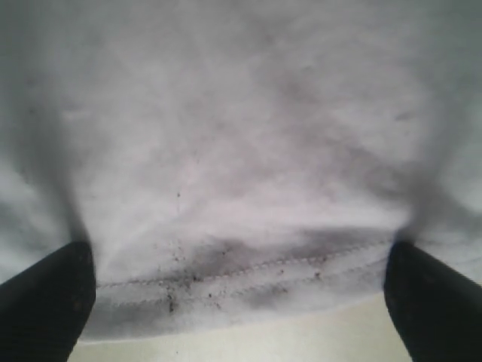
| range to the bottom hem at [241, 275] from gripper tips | 0.4 centimeters |
